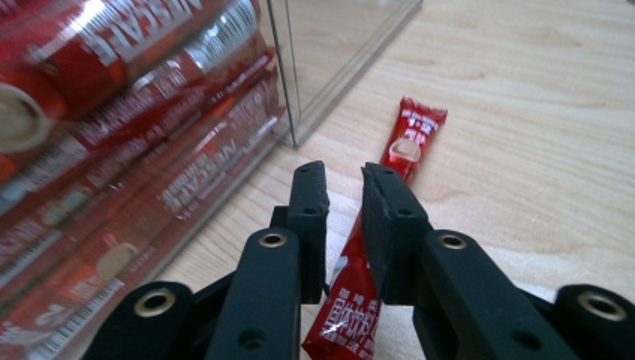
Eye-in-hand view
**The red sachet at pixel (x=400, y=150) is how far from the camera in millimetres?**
152

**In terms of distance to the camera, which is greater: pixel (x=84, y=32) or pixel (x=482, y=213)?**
pixel (x=482, y=213)

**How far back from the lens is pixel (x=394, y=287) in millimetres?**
79

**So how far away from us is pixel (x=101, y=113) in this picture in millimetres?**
90

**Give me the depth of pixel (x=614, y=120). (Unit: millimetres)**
174

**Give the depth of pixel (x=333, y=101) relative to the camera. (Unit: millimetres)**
194

